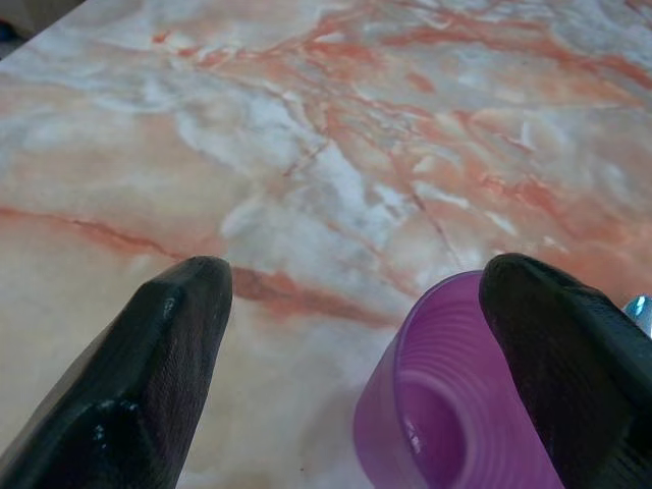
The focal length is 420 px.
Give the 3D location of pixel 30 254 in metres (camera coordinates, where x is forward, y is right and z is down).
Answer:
(0.174, -0.128, 0.004)

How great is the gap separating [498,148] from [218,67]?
0.197 metres

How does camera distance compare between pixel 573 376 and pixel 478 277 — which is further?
pixel 478 277

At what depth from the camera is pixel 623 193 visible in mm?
283

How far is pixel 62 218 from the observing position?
0.186 meters

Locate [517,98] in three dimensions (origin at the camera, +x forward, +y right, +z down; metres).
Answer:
(0.326, 0.149, -0.116)

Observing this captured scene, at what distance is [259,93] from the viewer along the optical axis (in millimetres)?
265

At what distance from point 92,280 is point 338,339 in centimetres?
10.8

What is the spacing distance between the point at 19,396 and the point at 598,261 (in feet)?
0.944

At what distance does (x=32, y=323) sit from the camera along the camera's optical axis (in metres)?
0.158

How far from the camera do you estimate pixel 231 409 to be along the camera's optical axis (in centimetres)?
15.5

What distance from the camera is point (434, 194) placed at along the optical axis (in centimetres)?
24.4

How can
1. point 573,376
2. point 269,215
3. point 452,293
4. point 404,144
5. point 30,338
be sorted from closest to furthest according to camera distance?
point 573,376 < point 452,293 < point 30,338 < point 269,215 < point 404,144

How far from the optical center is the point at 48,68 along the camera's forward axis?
23.8 cm

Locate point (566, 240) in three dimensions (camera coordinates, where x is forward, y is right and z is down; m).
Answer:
(0.245, 0.142, -0.002)

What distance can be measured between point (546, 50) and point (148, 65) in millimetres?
351

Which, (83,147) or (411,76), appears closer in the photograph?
(83,147)

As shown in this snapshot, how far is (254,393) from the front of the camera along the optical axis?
0.524ft

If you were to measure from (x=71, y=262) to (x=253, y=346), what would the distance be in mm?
87

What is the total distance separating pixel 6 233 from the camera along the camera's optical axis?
0.177m

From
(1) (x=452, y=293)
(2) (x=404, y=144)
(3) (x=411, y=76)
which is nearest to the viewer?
(1) (x=452, y=293)

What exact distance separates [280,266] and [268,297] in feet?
0.058

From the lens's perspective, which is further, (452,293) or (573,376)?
(452,293)
